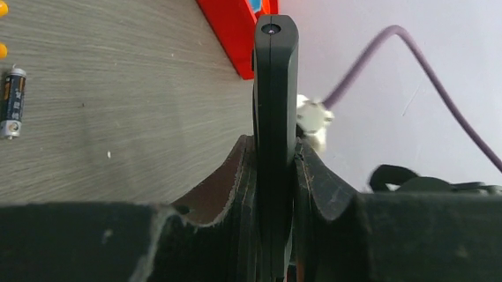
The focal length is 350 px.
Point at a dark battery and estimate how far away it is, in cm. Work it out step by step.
Position in the image: (13, 103)
Opposite edges: (9, 139), (16, 67)
Span in the image = √((16 − 9)² + (139 − 67)²) = 72 px
Real span ≈ 4.4 cm
Depth = focal length × real span ÷ span in the image = 350 × 4.4 ÷ 72 = 21.4 cm
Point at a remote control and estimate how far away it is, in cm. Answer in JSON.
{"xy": [275, 93], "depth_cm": 9.7}
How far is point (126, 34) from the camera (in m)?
0.334
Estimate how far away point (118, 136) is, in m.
0.294
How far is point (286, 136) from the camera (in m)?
0.103
